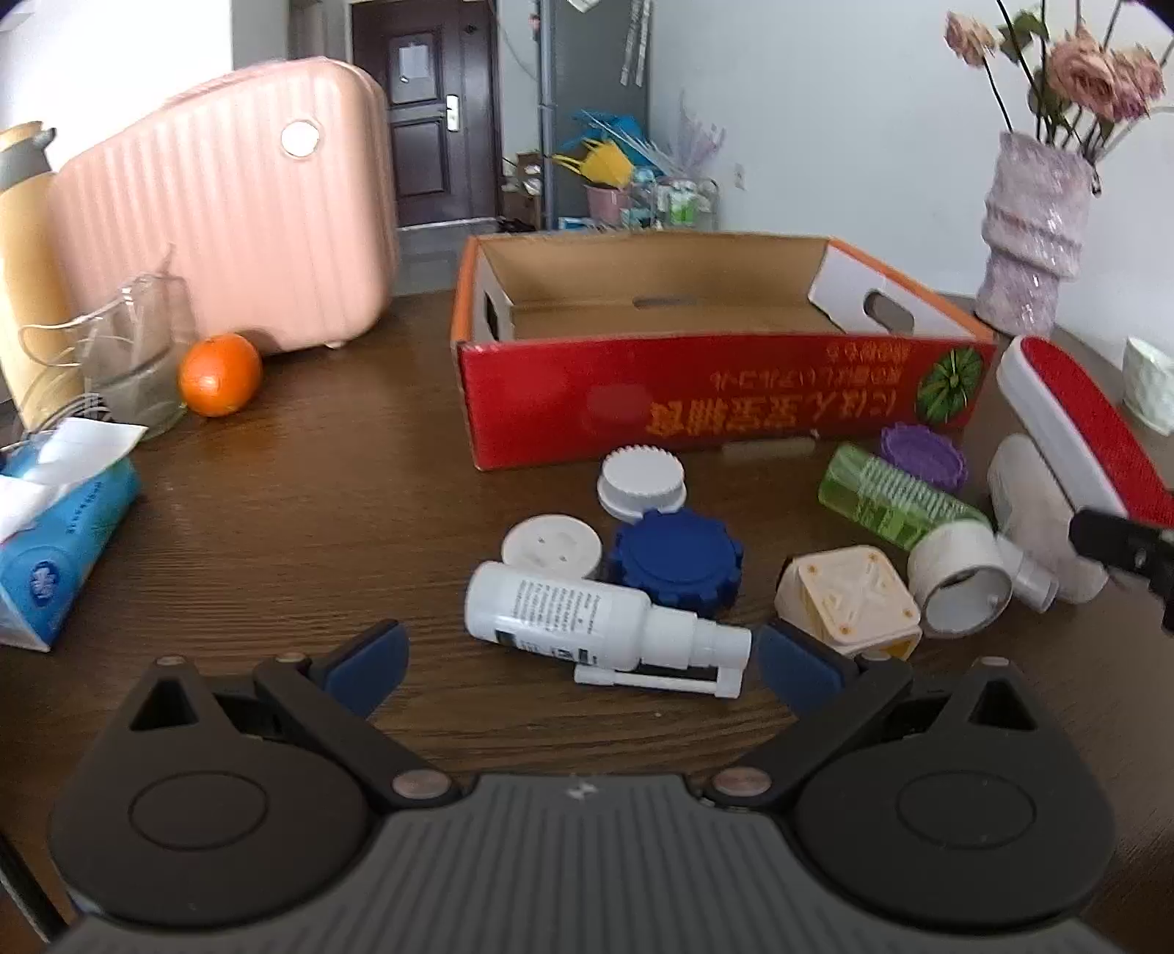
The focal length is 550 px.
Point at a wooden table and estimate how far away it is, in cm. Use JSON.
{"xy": [308, 528], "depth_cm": 24.3}
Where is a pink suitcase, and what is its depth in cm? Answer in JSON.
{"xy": [220, 220], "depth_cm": 30.2}
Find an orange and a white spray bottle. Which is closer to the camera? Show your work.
Orange: pixel (220, 374), depth ≈ 30.8 cm
White spray bottle: pixel (587, 624), depth ≈ 17.3 cm
Compare the depths: 17.3 < 30.8
Closer: white spray bottle
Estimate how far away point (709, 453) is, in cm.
28.5
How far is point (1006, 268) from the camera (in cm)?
44.9
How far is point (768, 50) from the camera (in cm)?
117.7
